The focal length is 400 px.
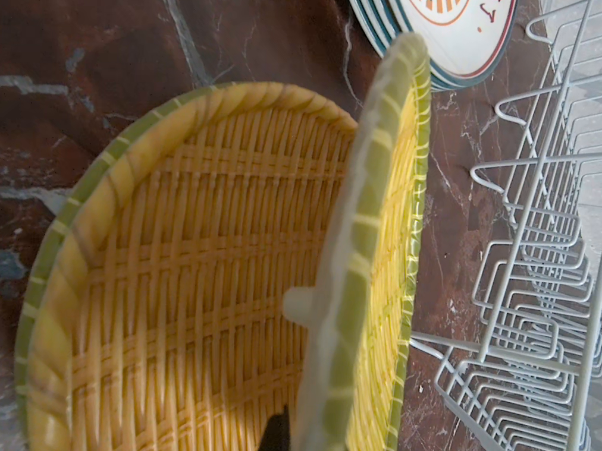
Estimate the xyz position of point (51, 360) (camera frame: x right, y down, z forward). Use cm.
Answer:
(-6.3, 3.2, 10.4)

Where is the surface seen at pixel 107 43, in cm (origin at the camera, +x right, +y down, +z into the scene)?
(-6.7, -6.0, 13.8)

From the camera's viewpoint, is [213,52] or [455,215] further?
[455,215]

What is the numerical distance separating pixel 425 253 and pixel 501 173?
16.0 cm

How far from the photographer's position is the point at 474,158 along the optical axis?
1.165ft

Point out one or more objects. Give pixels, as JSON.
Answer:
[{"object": "white wire dish rack", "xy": [533, 336]}, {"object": "top yellow plate", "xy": [360, 255]}]

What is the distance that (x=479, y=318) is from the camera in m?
0.396

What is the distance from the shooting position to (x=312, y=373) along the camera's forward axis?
0.062 meters

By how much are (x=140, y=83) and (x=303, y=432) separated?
12.9cm

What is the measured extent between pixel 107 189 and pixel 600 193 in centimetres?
78.1

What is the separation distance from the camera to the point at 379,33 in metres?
0.196

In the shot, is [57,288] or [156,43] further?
[156,43]

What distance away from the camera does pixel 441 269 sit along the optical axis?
33.0 centimetres

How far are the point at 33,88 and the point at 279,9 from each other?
0.112m

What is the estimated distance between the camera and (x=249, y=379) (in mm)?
174

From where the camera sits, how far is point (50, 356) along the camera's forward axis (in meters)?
0.103

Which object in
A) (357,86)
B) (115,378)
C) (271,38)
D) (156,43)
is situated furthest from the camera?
(357,86)

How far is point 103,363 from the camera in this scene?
121 millimetres
